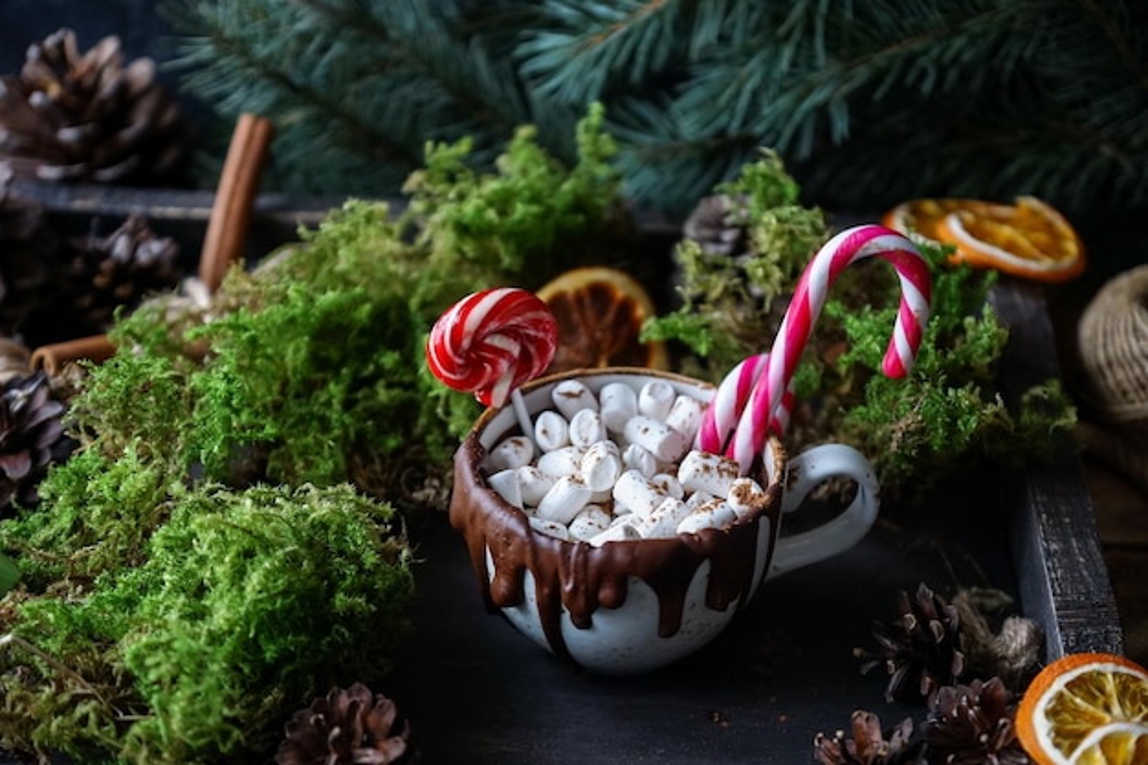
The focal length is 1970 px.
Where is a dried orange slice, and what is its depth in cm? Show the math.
Position in the image: (996, 233)
Endpoints: (888, 211), (1084, 254)
Span in the image = √((1084 - 888)² + (254 - 211)²) = 201 px
True span ≈ 7.0 cm
Distance = focal length · true span / span in the image = 1970 · 7.0 / 201 = 68.6 cm
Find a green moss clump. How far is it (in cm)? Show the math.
Position in the image: (857, 347)
Endpoints: (684, 241), (1048, 454)
Span in the image = √((1048 - 684)² + (454 - 241)²) = 422 px
True span ≈ 13.6 cm
Distance = focal length · true span / span in the image = 1970 · 13.6 / 422 = 63.5 cm
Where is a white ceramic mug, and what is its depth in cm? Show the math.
Position in the image: (644, 575)
Endpoints: (472, 564), (872, 523)
Span in the image = √((872 - 472)² + (564 - 523)²) = 402 px
True span ≈ 11.2 cm
Distance = focal length · true span / span in the image = 1970 · 11.2 / 402 = 54.9 cm
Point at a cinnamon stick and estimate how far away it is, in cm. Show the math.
Position in the image: (235, 199)
Endpoints: (209, 288), (255, 116)
Span in the image = √((255 - 209)² + (288 - 116)²) = 178 px
True span ≈ 6.6 cm
Distance = focal length · true span / span in the image = 1970 · 6.6 / 178 = 73.0 cm
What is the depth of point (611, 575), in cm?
53.5
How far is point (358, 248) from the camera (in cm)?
66.6
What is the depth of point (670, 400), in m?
0.596
